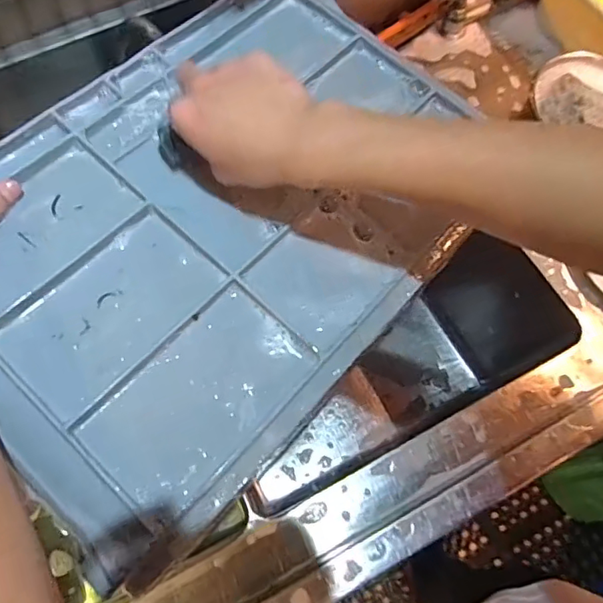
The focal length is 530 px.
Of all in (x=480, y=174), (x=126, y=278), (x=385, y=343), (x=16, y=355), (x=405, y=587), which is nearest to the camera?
(x=480, y=174)

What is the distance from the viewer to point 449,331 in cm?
111.1

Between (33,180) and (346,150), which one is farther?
(33,180)

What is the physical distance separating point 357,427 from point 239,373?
720mm

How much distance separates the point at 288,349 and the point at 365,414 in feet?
2.35

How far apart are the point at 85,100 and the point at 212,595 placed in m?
0.54

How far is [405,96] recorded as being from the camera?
468 millimetres

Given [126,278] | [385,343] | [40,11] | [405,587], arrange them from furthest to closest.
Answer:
[405,587], [385,343], [40,11], [126,278]

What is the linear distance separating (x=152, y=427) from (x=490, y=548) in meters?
1.33

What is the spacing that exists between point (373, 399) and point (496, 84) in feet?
2.00

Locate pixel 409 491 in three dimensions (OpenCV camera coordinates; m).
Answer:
(0.131, 0.231, 0.659)

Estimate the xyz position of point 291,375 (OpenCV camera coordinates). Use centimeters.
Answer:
(-0.8, 5.0, 35.8)

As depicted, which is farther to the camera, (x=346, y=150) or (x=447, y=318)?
(x=447, y=318)

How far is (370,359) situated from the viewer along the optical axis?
108.0 centimetres

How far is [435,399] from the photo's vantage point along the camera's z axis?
3.521 ft

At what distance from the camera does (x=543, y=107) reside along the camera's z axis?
2.454ft

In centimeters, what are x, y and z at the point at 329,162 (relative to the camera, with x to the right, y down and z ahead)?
(1.6, -8.2, 30.8)

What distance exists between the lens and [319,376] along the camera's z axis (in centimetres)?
36.3

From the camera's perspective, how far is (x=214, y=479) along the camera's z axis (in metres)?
0.33

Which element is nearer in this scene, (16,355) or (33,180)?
(16,355)

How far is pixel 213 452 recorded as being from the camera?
33.9 cm

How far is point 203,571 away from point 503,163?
0.56 meters

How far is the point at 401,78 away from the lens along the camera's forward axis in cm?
47.3
